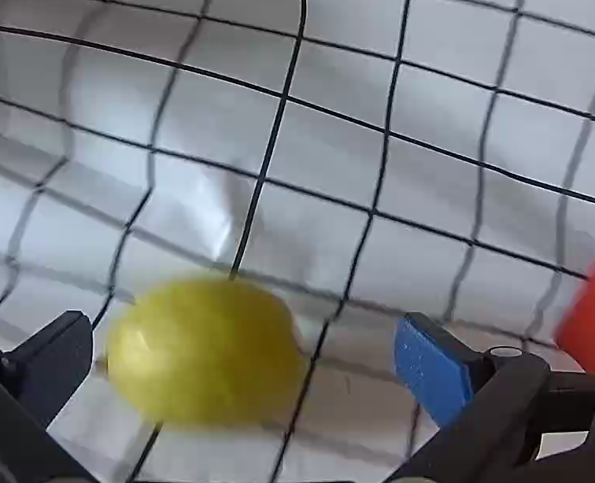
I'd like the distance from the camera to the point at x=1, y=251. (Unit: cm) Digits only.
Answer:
24.2
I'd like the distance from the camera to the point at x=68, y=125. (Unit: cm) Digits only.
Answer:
24.4
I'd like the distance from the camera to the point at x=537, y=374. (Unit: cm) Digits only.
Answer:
8.8
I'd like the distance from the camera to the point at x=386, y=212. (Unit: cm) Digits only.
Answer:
24.1
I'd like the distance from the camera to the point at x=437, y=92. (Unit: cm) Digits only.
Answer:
25.7
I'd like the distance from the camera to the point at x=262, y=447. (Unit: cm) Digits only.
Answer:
21.2
